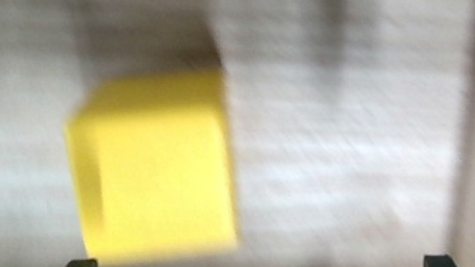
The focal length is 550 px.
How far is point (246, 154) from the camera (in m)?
0.272
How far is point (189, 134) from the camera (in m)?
0.189
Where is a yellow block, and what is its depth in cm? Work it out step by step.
Position in the image: (148, 141)
Endpoints: (74, 176), (229, 159)
Apparent size = sqrt((229 - 74)^2 + (176 - 159)^2) = 156 px
Real size: about 5.3 cm
Distance = focal length * real size / apparent size = 550 * 5.3 / 156 = 18.7 cm
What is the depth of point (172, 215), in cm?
19.4
